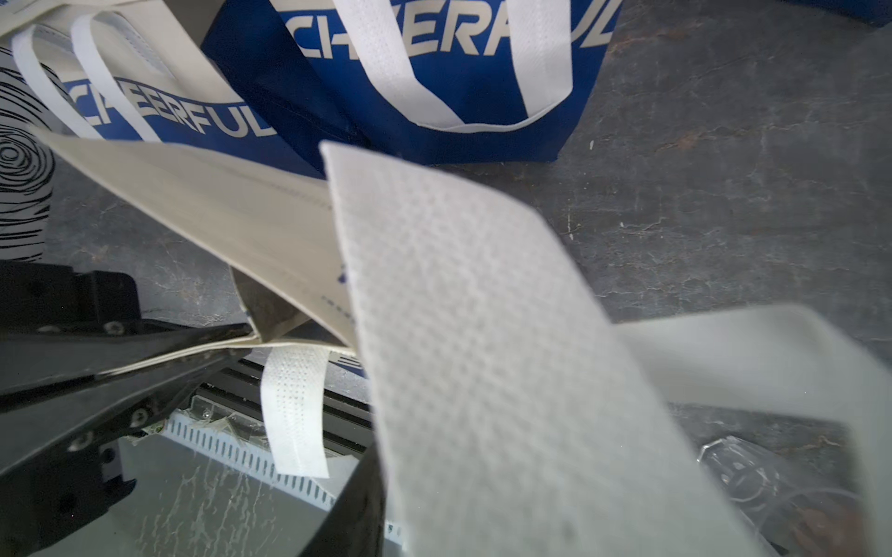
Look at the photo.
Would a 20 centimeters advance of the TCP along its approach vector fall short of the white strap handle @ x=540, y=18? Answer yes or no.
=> no
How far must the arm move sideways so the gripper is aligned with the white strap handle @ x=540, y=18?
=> From here, 4.4 centimeters right.
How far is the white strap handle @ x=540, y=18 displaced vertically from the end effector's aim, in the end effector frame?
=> Move 12.2 centimeters up.
